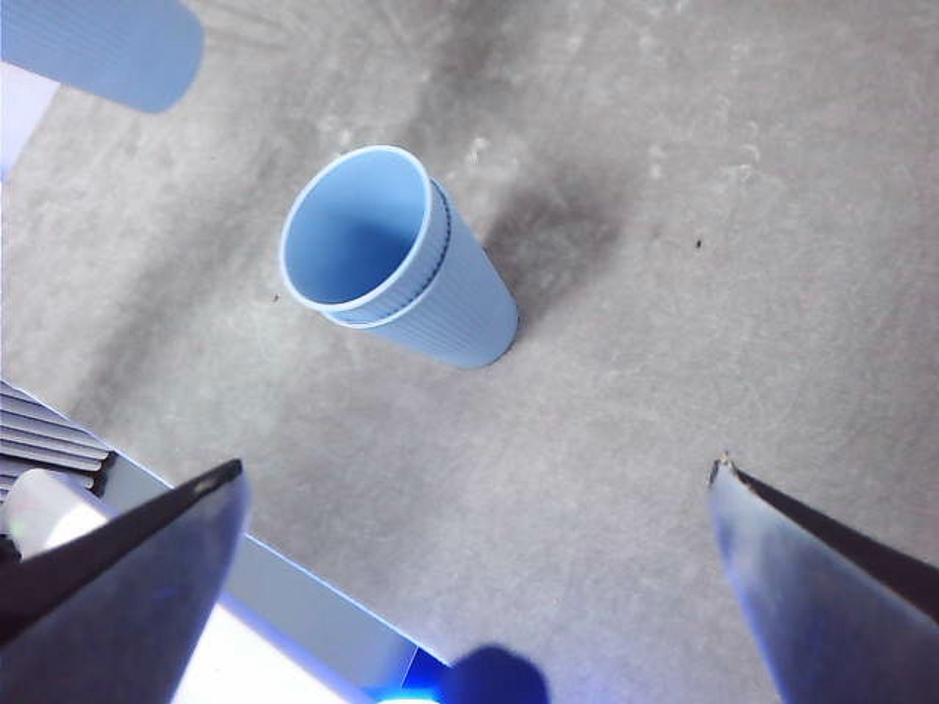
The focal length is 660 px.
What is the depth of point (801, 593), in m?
0.088
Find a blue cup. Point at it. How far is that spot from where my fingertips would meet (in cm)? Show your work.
Where the fingertips would meet: pixel (480, 477), depth ≈ 13.4 cm
Blue cup: pixel (379, 255), depth ≈ 35.9 cm
Forward = object depth - fingertip depth = 35.9 - 13.4 = 22.5 cm
Right of the fingertips ≈ -5.5 cm
Down from the fingertips ≈ -7.7 cm
Straight-line distance = √(forward² + right² + down²) = √(22.5² + (-5.5)² + (-7.7)²) = 24.4 cm
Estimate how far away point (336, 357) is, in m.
0.449
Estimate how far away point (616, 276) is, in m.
0.375
